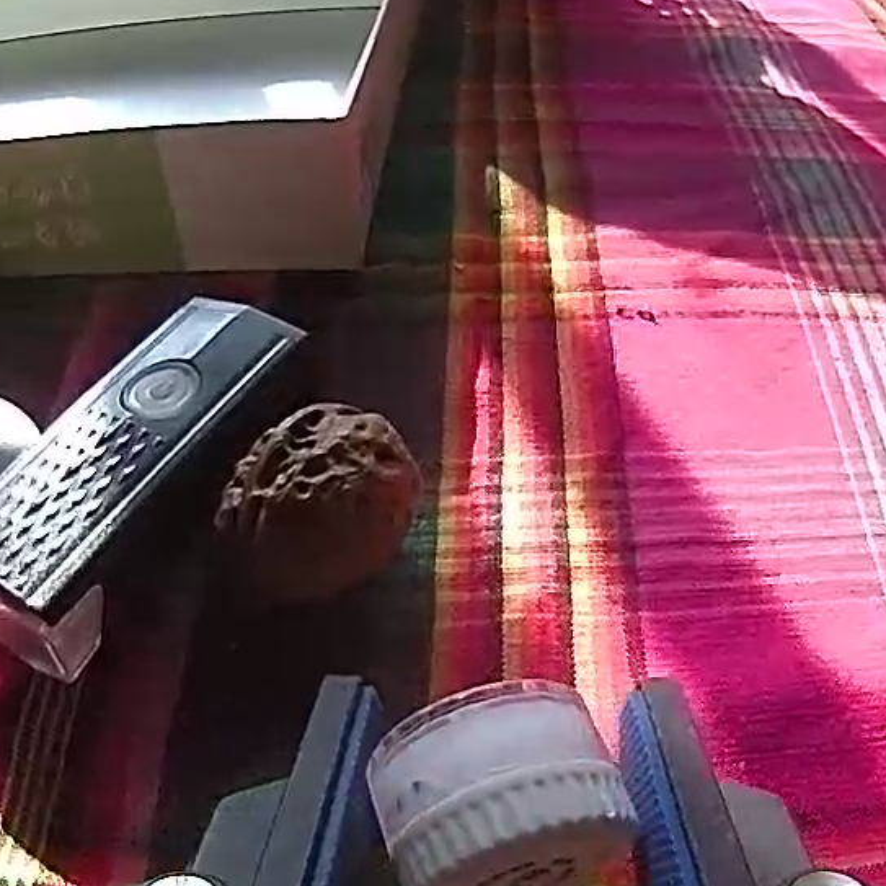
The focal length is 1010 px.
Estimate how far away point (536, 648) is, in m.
0.140
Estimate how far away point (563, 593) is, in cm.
14.6
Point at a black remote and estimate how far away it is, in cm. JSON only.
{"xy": [123, 480], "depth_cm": 13.4}
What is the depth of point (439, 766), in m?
0.101
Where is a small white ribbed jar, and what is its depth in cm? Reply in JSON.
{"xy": [501, 806], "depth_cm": 9.6}
